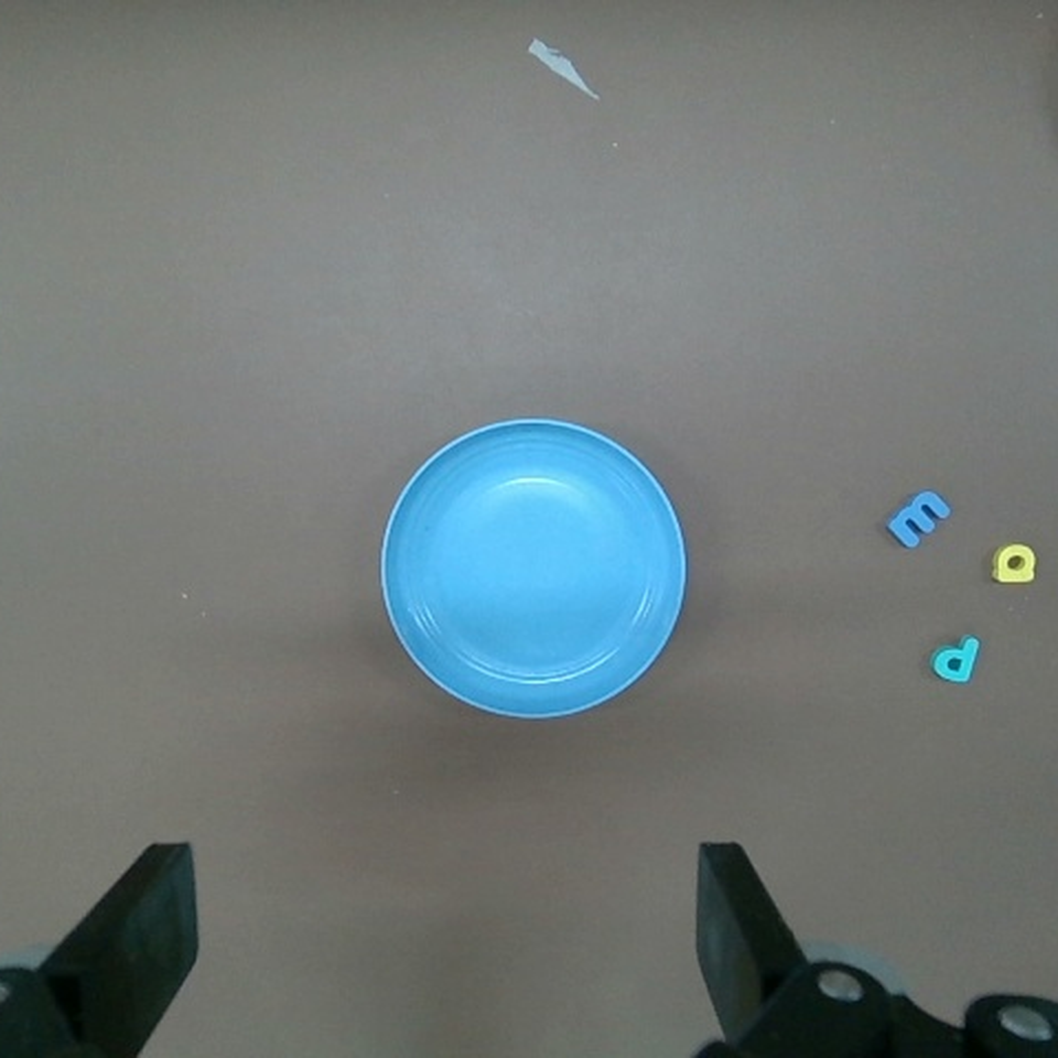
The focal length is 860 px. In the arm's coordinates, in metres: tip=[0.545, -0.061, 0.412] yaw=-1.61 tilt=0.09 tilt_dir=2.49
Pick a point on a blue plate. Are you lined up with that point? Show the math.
Blue plate: pixel (532, 545)
Spot straight below the gripper: (519, 532)
Gap right in the image ~ 0.008 m
Gap up in the image ~ -0.009 m
Image right, in the arm's axes = (cos(yaw), sin(yaw)) = (cos(-1.61), sin(-1.61)) = (-0.039, -0.999)
Image up, in the arm's axes = (-sin(yaw), cos(yaw)) = (0.999, -0.039)
Move = gap right * image right + gap up * image up = 0.008 * (-0.039, -0.999) + (-0.009) * (0.999, -0.039) = (-0.009, -0.008) m
Target = tip + move = (0.545, -0.061) + (-0.009, -0.008) = (0.536, -0.069) m
Length of the move = sqrt((-0.009)**2 + (-0.008)**2) = 0.012 m
Lined up (within 0.02 m)? 0.012 < 0.02, so yes
